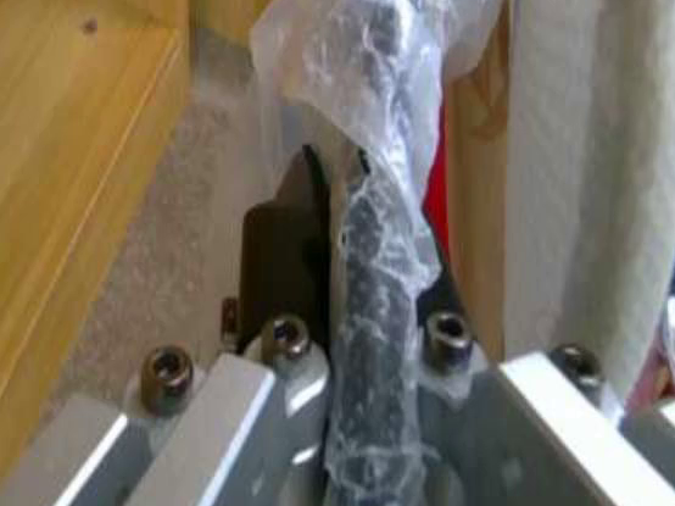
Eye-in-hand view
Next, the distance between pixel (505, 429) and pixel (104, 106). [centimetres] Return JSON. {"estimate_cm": 45.6}
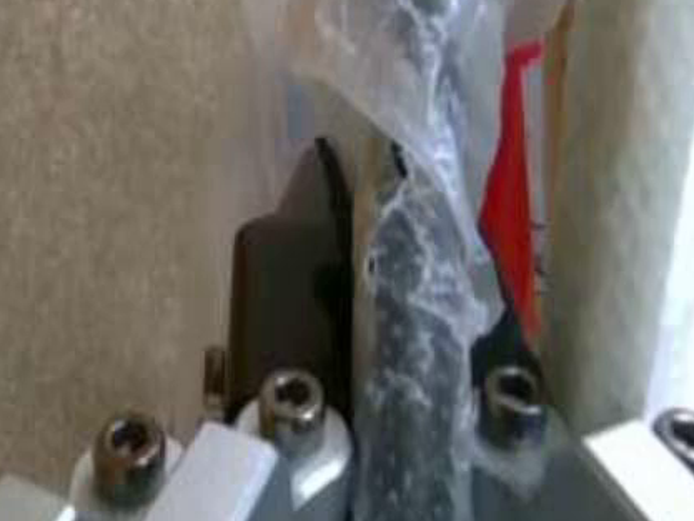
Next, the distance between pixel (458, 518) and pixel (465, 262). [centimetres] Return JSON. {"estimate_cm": 2.5}
